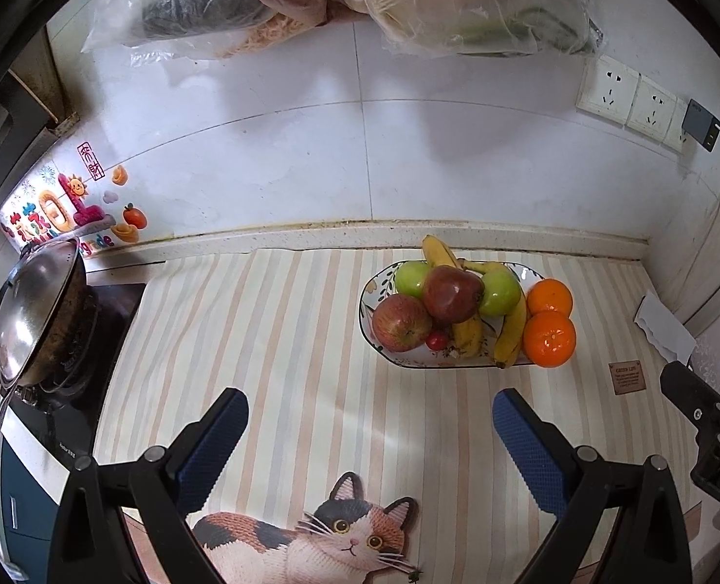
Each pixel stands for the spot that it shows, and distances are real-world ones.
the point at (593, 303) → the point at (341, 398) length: 404 mm
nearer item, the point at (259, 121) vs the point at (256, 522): The point at (256, 522)
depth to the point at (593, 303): 365 mm
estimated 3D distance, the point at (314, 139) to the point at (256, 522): 457 mm
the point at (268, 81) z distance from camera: 269 mm
